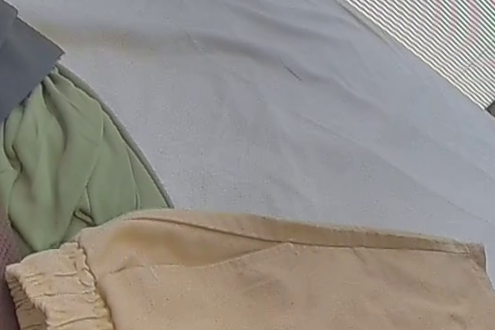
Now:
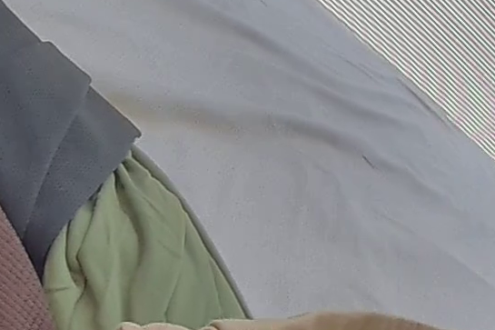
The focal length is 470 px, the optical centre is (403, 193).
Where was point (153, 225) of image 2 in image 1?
[75, 121]
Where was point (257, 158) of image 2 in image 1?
[178, 72]
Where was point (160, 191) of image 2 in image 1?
[81, 96]
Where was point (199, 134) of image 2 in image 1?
[121, 53]
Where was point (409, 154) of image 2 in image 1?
[338, 66]
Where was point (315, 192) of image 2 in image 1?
[235, 99]
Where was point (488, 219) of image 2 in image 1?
[421, 125]
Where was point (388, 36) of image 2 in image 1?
out of view
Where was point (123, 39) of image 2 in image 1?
out of view
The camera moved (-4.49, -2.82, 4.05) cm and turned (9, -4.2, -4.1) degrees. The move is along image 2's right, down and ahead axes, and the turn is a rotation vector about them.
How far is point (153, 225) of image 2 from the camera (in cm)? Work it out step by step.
Same point in image 1: (75, 121)
Lens distortion: too large to triangulate
Depth ≈ 18.8 cm
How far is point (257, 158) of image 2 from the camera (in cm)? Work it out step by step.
Same point in image 1: (178, 72)
Lens distortion: too large to triangulate
Depth ≈ 35.4 cm
